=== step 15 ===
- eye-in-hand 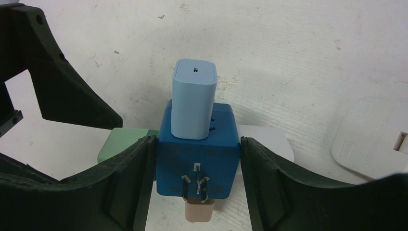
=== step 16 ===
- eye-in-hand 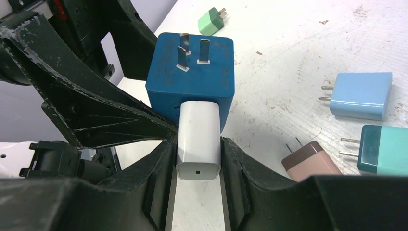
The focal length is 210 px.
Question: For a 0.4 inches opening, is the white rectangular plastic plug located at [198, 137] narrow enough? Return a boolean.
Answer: false

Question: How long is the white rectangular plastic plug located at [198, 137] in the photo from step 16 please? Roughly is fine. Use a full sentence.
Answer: The longest side of the white rectangular plastic plug located at [198, 137] in the photo from step 16 is approximately 2 inches.

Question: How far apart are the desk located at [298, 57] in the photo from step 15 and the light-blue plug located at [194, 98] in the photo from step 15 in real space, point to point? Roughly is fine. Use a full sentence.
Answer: The direct distance between the desk located at [298, 57] in the photo from step 15 and the light-blue plug located at [194, 98] in the photo from step 15 works out to 6 inches.

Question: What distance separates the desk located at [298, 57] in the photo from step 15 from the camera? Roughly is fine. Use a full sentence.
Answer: Along the camera's viewing axis, the desk located at [298, 57] in the photo from step 15 is 9 inches out.

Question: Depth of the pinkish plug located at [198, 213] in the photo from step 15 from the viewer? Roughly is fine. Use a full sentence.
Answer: The distance between the lens and the pinkish plug located at [198, 213] in the photo from step 15 is 7 inches.

